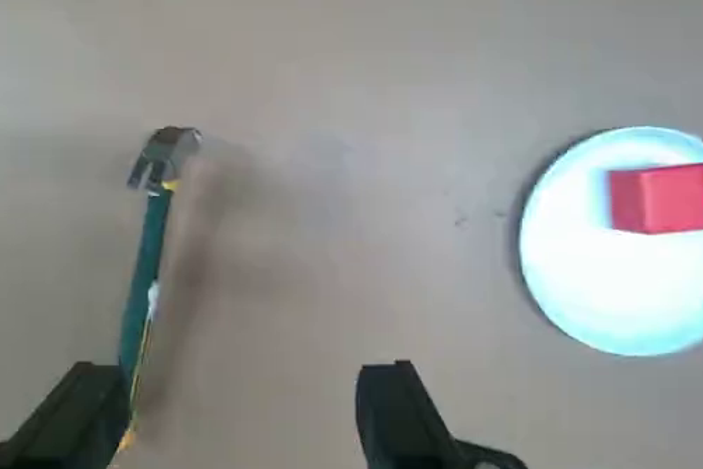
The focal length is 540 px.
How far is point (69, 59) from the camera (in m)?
0.48
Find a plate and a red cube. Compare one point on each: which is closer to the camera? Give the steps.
Plate: pixel (626, 293), depth ≈ 44.8 cm
Red cube: pixel (665, 199), depth ≈ 40.1 cm
Comparison: 40.1 < 44.8
Closer to the camera: red cube
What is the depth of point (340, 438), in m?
0.48
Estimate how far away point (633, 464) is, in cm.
45.8
